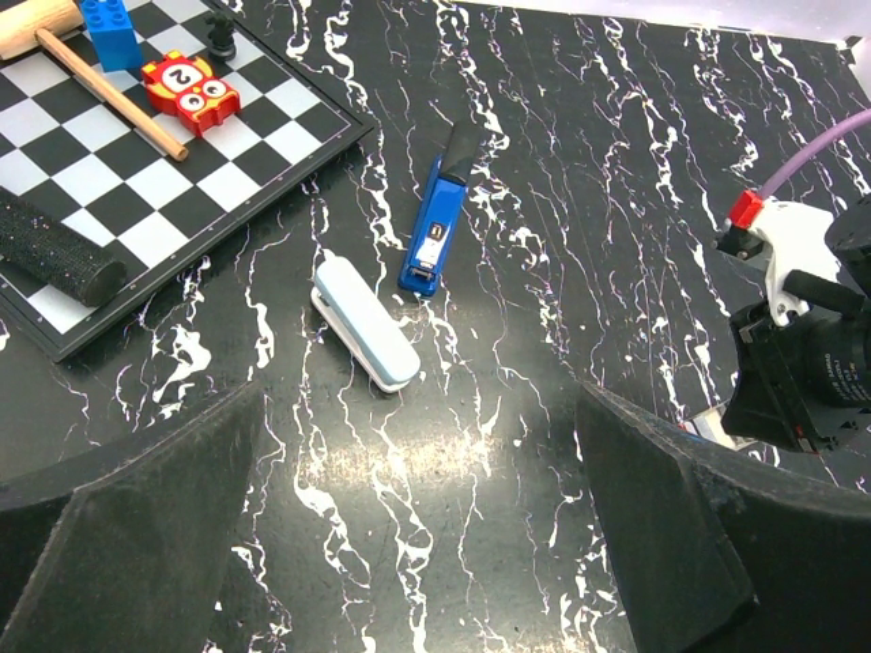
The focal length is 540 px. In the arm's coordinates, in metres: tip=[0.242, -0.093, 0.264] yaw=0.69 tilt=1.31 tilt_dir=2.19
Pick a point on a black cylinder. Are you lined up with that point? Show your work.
Black cylinder: pixel (37, 244)
Spot straight below the gripper: (335, 502)
Offset right in the image ≈ -0.207 m
Offset up in the image ≈ 0.146 m
Image right, in the arm's axes = (cos(yaw), sin(yaw)) = (cos(0.69), sin(0.69)) = (0.771, 0.637)
Image up, in the arm's axes = (-sin(yaw), cos(yaw)) = (-0.637, 0.771)
Move = offset right × image right + offset up × image up = -0.207 × (0.771, 0.637) + 0.146 × (-0.637, 0.771) = (-0.253, -0.019) m
New position = tip + move = (0.242, -0.093) + (-0.253, -0.019) = (-0.011, -0.112) m
Length of the move = √((-0.253)² + (-0.019)²) = 0.254 m
Lined up (within 0.02 m)? 0.254 ≥ 0.02, so no
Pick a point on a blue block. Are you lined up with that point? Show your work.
Blue block: pixel (119, 26)
Spot straight below the gripper: (335, 502)
Offset right in the image ≈ -0.201 m
Offset up in the image ≈ 0.345 m
Image right, in the arm's axes = (cos(yaw), sin(yaw)) = (cos(0.69), sin(0.69)) = (0.771, 0.637)
Image up, in the arm's axes = (-sin(yaw), cos(yaw)) = (-0.637, 0.771)
Move = offset right × image right + offset up × image up = -0.201 × (0.771, 0.637) + 0.345 × (-0.637, 0.771) = (-0.375, 0.138) m
New position = tip + move = (0.242, -0.093) + (-0.375, 0.138) = (-0.133, 0.045) m
Length of the move = √((-0.375)² + 0.138²) = 0.400 m
Lined up (within 0.02 m)? 0.400 ≥ 0.02, so no
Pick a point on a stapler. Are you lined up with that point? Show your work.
Stapler: pixel (445, 191)
Spot straight below the gripper: (335, 502)
Offset right in the image ≈ 0.067 m
Offset up in the image ≈ 0.240 m
Image right, in the arm's axes = (cos(yaw), sin(yaw)) = (cos(0.69), sin(0.69)) = (0.771, 0.637)
Image up, in the arm's axes = (-sin(yaw), cos(yaw)) = (-0.637, 0.771)
Move = offset right × image right + offset up × image up = 0.067 × (0.771, 0.637) + 0.240 × (-0.637, 0.771) = (-0.101, 0.228) m
New position = tip + move = (0.242, -0.093) + (-0.101, 0.228) = (0.141, 0.135) m
Length of the move = √((-0.101)² + 0.228²) = 0.249 m
Lined up (within 0.02 m)? 0.249 ≥ 0.02, so no
